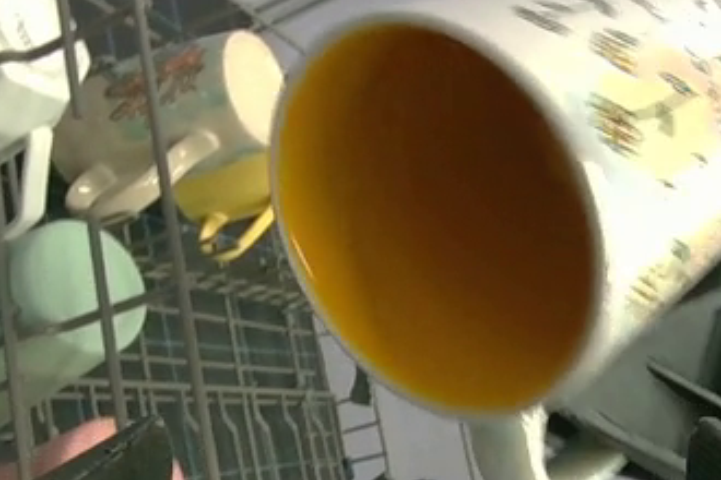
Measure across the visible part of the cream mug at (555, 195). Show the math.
Actual size ≈ 8.8 cm
Edge pixels: (317, 43), (694, 285)
Apparent size = √((694 − 317)² + (285 − 43)²) = 448 px
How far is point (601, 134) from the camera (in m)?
0.145
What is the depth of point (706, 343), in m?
0.252
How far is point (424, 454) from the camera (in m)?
0.900
